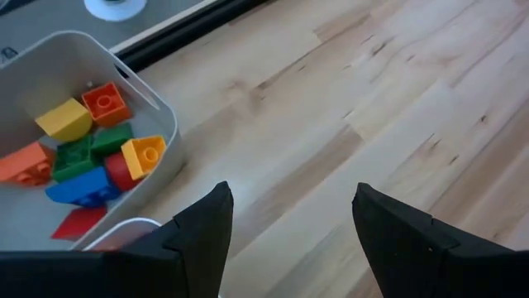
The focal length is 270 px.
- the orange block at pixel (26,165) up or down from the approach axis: down
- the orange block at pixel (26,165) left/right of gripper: left
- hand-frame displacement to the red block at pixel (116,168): 14.7 cm left, 4.2 cm down, 12.5 cm forward
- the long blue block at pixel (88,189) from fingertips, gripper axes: 16.2 cm left, 5.3 cm down, 10.4 cm forward
